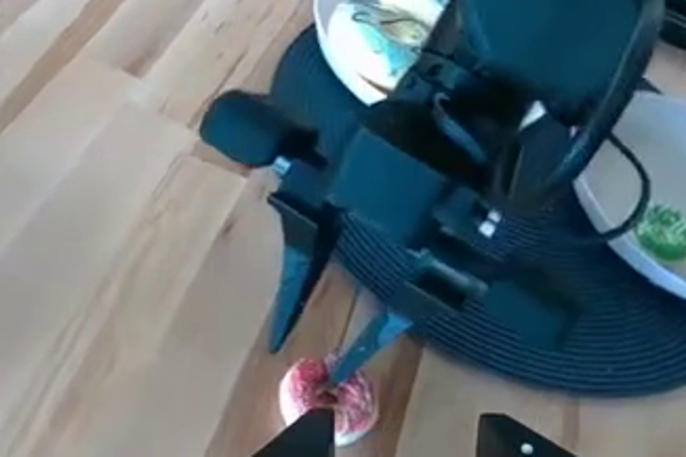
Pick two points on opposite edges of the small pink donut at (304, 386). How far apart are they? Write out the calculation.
Real span ≈ 5.2 cm
Edge pixels: (282, 378), (375, 417)
Span in the image = √((375 - 282)² + (417 - 378)²) = 101 px
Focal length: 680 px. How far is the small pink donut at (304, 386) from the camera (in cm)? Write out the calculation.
Distance = focal length × real span / span in the image = 680 × 5.2 / 101 = 35.0 cm
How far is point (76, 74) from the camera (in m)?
0.425
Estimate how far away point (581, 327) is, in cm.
42.9
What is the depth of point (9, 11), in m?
0.437
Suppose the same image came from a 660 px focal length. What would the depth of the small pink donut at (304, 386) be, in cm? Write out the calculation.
Distance = focal length × real span / span in the image = 660 × 5.2 / 101 = 34.0 cm
